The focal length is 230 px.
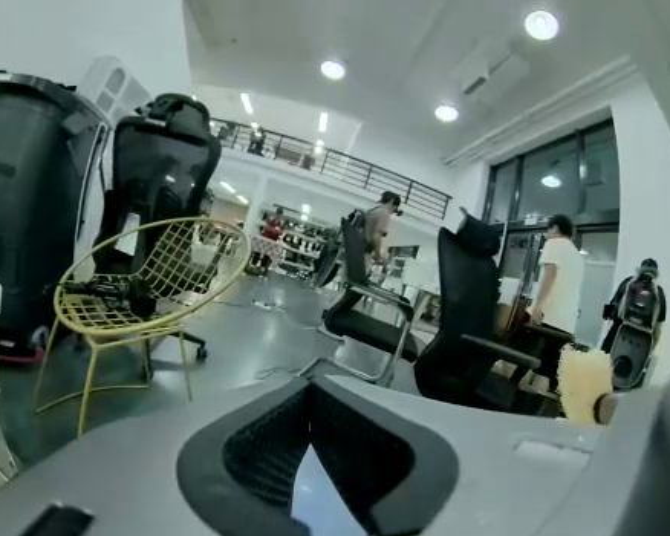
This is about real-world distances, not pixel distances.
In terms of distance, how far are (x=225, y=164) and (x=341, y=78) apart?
145.72 inches

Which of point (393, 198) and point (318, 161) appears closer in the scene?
point (393, 198)

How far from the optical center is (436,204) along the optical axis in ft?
20.071

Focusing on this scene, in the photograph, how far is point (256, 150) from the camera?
217.62 inches

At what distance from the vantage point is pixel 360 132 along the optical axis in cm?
577.7

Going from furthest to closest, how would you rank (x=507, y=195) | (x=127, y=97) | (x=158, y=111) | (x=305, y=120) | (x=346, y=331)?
(x=305, y=120), (x=507, y=195), (x=127, y=97), (x=346, y=331), (x=158, y=111)

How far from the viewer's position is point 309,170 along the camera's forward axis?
17.914ft

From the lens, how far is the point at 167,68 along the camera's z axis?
1.811m

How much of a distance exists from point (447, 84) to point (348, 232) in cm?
552.6

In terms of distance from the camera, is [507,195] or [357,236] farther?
[507,195]

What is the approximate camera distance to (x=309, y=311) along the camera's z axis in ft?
9.496

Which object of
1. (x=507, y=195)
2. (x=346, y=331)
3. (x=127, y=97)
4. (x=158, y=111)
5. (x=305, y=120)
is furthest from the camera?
(x=305, y=120)

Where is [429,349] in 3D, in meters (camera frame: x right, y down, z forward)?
(0.356, 0.307, 0.828)

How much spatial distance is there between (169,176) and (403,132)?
6.813 m

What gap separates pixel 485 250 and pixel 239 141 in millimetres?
6480

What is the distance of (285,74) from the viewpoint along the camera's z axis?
4.830 metres

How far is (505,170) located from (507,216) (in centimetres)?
125.0

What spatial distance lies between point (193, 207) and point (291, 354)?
119.9 cm

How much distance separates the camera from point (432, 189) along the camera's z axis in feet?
19.814

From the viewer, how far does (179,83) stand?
2.193 meters

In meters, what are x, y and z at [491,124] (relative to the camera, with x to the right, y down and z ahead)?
(3.726, -3.270, 4.392)

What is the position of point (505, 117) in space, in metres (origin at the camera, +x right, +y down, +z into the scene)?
(3.777, -3.200, 3.931)

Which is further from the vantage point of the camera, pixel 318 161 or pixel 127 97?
pixel 318 161
